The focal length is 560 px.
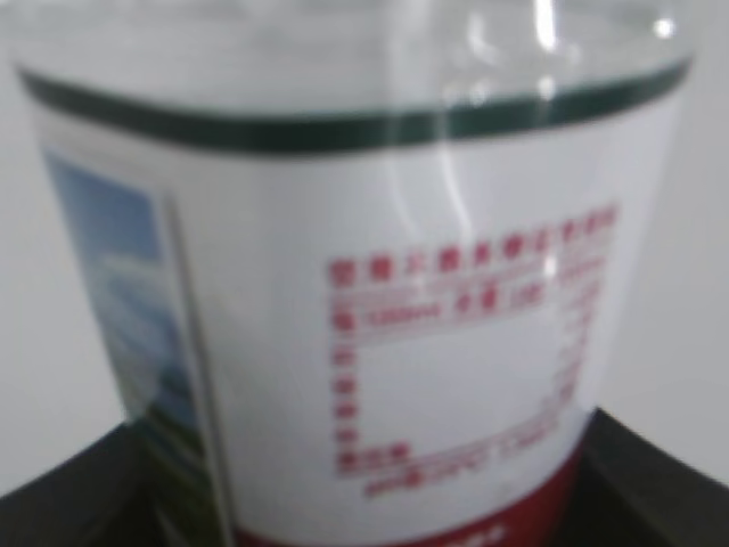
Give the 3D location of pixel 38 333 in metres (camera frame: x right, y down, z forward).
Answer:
(-0.201, 0.049, 0.346)

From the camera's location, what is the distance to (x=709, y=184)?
0.305 m

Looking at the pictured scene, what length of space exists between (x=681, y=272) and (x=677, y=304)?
0.018m

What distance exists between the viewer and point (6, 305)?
0.347 metres

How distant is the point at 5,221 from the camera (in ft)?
1.156

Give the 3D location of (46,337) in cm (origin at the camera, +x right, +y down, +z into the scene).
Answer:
(-19.6, 5.2, 34.5)

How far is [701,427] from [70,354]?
0.362 m

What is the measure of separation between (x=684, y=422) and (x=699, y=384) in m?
0.022

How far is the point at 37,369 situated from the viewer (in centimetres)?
34.3

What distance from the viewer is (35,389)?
1.120ft

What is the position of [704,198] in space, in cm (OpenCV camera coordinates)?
(18.2, -2.9, 30.4)

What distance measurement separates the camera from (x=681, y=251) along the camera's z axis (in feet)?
1.003

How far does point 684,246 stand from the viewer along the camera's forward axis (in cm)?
30.6

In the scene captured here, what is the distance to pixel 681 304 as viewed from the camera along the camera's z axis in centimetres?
30.9

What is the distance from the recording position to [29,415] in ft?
1.116
